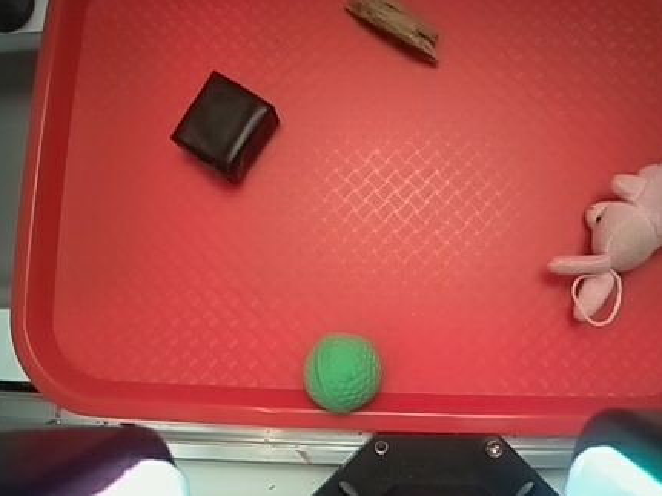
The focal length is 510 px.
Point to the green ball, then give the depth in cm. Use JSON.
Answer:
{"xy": [343, 372], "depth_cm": 25.9}

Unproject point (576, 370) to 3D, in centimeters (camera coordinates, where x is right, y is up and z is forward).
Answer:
(14.1, -7.0, 27.7)

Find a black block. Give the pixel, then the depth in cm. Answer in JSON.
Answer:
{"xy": [226, 126], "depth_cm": 29.1}

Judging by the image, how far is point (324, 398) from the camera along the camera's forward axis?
26.2cm

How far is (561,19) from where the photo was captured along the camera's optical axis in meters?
0.309

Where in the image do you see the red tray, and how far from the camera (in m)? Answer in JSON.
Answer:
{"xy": [403, 194], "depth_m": 0.302}

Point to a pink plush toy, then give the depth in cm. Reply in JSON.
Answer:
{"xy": [633, 226], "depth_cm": 26.6}

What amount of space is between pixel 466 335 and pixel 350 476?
101mm

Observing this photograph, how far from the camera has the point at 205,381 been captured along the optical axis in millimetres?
295

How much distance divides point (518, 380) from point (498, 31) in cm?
21.2

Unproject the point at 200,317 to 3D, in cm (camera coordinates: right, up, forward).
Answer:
(-7.7, -4.0, 30.0)

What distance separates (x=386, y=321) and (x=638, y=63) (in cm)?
22.5

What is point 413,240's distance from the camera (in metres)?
0.297

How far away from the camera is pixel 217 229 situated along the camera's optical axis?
307 mm

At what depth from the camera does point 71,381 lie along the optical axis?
0.289m

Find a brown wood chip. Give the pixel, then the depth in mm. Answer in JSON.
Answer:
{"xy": [390, 25], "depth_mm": 307}

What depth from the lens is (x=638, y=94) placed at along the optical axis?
11.74 inches

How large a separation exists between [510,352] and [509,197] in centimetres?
9.1

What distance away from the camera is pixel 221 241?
306mm
